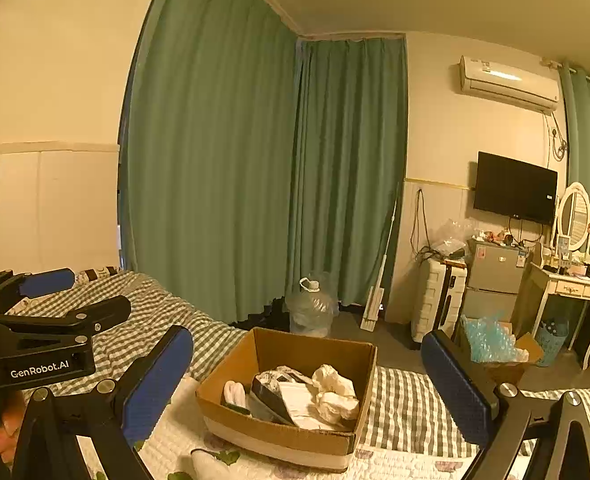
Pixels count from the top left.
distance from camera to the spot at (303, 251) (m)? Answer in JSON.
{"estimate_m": 2.37}

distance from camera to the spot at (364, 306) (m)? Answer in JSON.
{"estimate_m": 2.22}

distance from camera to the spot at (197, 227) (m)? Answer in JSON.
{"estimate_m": 1.38}

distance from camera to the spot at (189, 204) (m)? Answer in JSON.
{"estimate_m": 1.30}

